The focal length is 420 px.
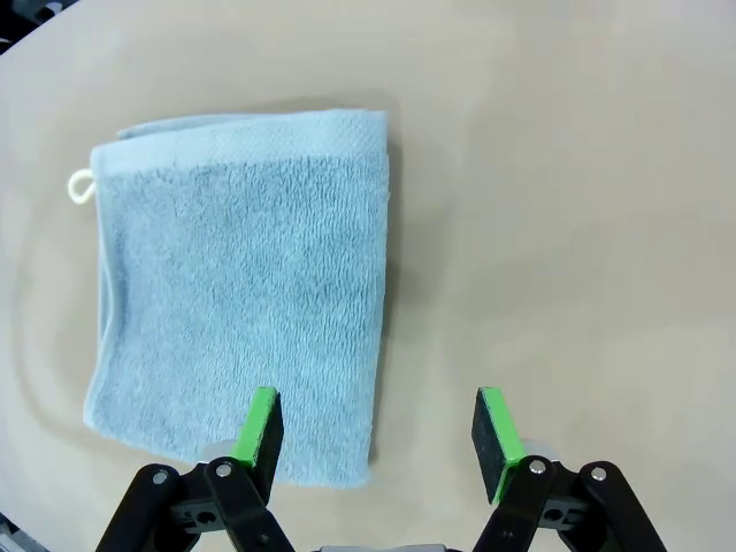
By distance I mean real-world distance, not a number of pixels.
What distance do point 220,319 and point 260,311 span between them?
0.024 metres

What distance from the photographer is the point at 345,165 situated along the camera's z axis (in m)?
0.162

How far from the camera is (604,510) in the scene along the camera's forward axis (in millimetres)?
73

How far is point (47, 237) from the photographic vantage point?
9.66 inches

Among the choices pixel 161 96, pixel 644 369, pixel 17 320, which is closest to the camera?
pixel 644 369

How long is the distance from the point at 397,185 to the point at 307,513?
20.0 cm

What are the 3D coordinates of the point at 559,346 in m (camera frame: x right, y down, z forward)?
(0.089, 0.029, 0.180)

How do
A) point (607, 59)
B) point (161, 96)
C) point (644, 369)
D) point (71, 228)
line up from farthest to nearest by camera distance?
point (71, 228)
point (161, 96)
point (644, 369)
point (607, 59)

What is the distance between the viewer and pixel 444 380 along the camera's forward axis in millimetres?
196

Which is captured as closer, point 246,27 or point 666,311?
point 666,311

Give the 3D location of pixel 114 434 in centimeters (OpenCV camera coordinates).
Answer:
(-14.7, 8.6, 19.8)

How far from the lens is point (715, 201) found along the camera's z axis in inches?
5.88

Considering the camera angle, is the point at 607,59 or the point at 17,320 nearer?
the point at 607,59

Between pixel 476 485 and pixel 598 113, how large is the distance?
0.646ft

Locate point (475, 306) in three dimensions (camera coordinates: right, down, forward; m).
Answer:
(0.048, 0.010, 0.186)

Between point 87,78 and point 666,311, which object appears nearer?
point 666,311

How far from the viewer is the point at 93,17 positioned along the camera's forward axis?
20.5cm

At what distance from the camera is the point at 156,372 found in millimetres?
205

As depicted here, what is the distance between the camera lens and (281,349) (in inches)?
7.57

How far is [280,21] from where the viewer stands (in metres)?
0.181

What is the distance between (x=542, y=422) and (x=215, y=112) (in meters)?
0.232

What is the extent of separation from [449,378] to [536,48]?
0.162 metres

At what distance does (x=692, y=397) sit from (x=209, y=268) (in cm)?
25.9
